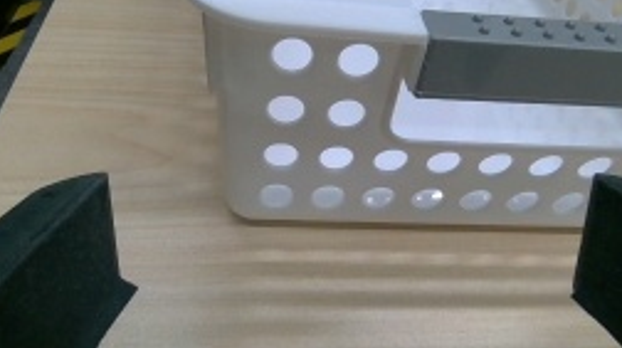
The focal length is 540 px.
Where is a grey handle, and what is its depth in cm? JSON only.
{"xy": [499, 58], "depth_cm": 10.1}
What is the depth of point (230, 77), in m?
0.12
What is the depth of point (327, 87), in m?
0.12
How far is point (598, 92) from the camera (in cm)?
10.7
